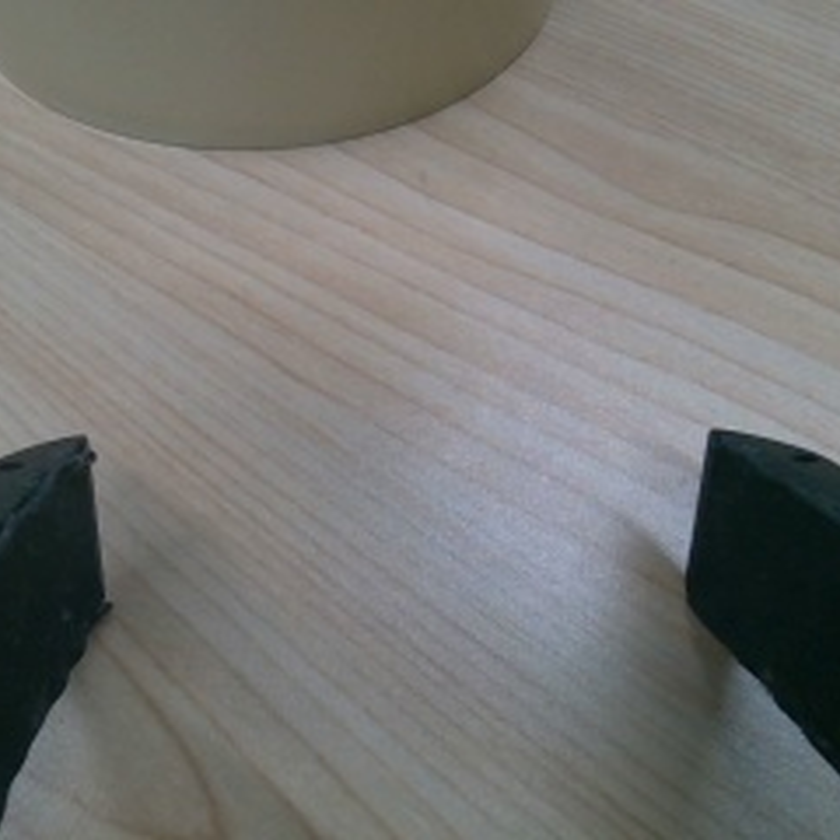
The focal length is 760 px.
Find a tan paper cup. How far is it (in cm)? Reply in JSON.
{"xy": [222, 75], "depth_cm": 12.8}
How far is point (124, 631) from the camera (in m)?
0.099
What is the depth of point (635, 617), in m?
0.100
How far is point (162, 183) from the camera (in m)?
0.137
